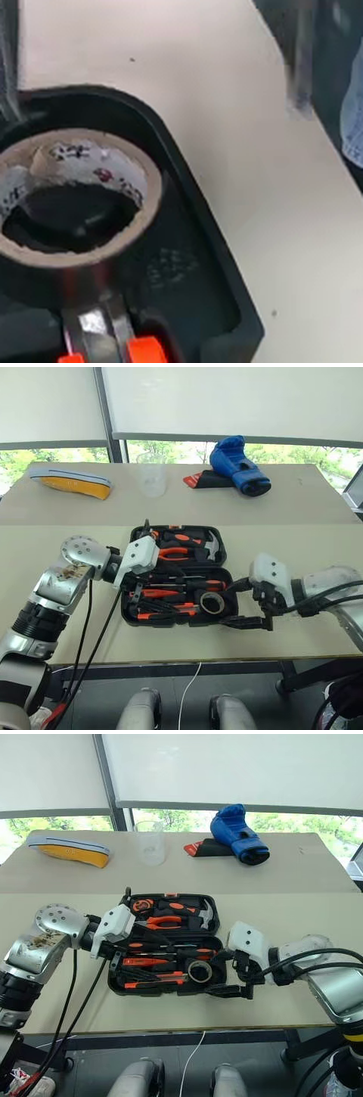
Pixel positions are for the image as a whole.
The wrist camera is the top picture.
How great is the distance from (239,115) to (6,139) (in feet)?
0.28

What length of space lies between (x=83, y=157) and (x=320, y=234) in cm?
7.6

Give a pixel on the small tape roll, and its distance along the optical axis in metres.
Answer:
(65, 193), 0.209 metres

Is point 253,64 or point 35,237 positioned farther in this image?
point 253,64

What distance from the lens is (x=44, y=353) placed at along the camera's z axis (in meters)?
0.18

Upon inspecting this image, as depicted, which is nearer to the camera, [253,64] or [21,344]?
[21,344]

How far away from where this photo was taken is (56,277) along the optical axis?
17.5 centimetres

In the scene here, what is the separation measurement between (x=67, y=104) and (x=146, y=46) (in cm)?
6.6

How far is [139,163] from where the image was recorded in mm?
202

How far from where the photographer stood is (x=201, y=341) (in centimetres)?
17.4

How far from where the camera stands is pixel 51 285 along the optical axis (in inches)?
6.96

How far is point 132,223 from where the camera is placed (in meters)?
0.18

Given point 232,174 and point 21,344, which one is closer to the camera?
point 21,344

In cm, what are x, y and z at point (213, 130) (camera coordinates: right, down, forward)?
(1.0, -1.7, 24.8)

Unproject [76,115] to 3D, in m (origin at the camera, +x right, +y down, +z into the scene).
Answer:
(-0.034, -0.022, 0.225)

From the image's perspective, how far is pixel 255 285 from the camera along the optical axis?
20.7 cm

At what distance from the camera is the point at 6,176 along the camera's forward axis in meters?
0.20
